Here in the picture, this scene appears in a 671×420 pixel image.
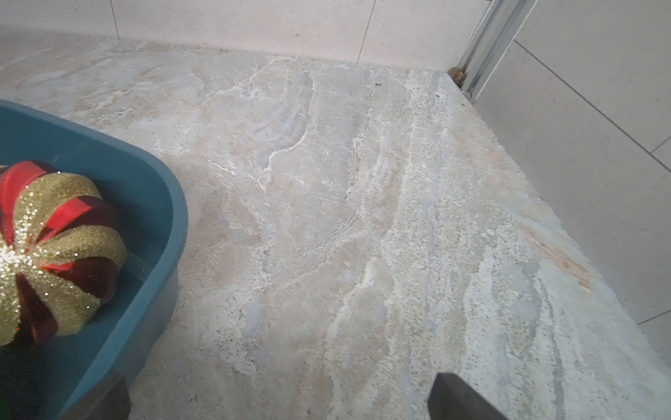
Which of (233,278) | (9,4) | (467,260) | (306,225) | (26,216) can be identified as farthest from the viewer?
(9,4)

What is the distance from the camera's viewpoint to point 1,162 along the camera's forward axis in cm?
14.2

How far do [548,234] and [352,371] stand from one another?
20.9cm

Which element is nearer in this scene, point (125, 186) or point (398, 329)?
point (125, 186)

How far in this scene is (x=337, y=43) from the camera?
1.372 feet

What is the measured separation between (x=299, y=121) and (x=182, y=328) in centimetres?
20.3

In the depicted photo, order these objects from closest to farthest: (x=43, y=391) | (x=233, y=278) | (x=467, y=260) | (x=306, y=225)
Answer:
(x=43, y=391), (x=233, y=278), (x=306, y=225), (x=467, y=260)

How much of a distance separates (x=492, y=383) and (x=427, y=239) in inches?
3.55

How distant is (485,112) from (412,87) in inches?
3.26

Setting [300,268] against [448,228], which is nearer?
[300,268]

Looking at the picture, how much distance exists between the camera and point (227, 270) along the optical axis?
0.610ft

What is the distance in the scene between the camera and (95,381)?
81 mm

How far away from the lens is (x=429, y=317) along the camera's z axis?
0.206 meters

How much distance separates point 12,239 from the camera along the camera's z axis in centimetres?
9.6

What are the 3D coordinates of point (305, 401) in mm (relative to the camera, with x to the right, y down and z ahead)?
(-16, 88, 157)

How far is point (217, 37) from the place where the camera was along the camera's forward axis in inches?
14.63

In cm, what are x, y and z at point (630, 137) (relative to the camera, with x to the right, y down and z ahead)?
(21.5, -5.1, 28.0)

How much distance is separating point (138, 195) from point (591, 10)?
0.377 m

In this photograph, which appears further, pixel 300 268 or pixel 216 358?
pixel 300 268

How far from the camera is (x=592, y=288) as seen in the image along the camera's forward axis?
0.867 feet

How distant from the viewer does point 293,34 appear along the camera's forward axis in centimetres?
39.5

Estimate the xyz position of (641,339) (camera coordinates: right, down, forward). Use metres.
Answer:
(0.193, 0.077, 0.244)

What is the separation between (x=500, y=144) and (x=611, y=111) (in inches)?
3.51
